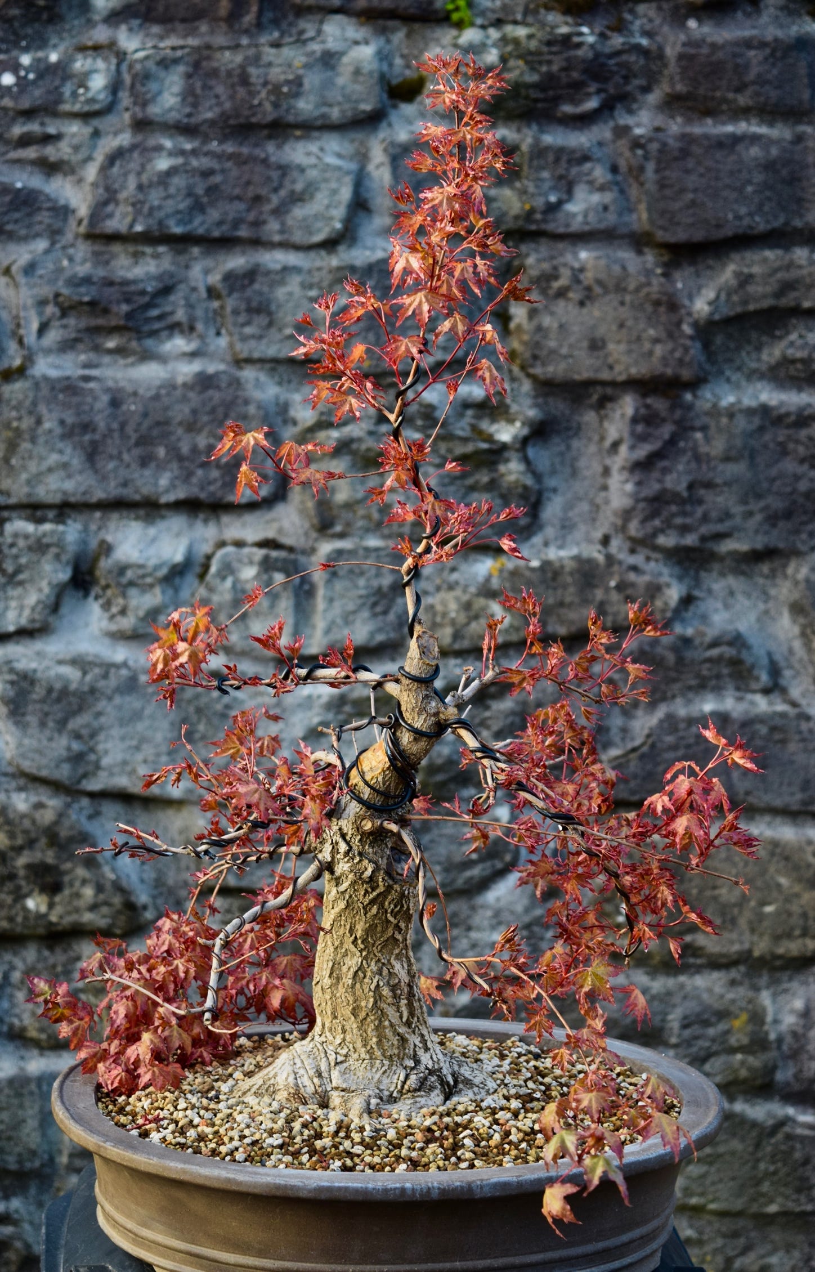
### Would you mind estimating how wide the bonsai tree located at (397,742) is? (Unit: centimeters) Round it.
38 cm.

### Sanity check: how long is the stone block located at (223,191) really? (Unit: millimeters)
237 mm.

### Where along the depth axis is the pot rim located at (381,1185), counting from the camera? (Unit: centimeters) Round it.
106 cm.

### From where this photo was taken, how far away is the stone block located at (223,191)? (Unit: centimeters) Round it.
167 cm.

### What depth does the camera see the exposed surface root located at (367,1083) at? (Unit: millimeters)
1210 mm.

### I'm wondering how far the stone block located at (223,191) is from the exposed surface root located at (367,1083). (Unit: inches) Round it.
34 in.

